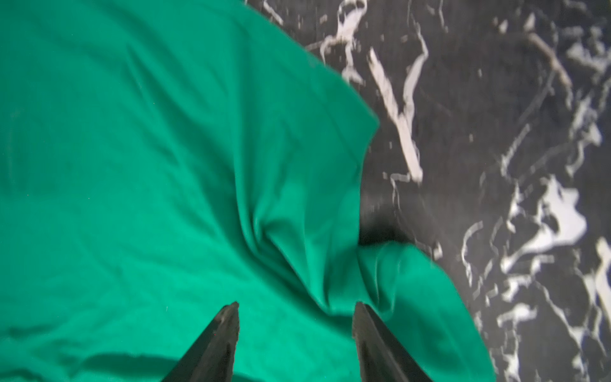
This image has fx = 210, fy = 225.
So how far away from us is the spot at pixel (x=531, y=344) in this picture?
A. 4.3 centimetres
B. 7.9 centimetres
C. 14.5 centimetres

C. 14.5 centimetres

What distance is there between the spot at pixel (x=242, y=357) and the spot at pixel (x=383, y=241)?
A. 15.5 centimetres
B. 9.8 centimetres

A. 15.5 centimetres

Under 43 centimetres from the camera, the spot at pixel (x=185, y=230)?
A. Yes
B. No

A. Yes

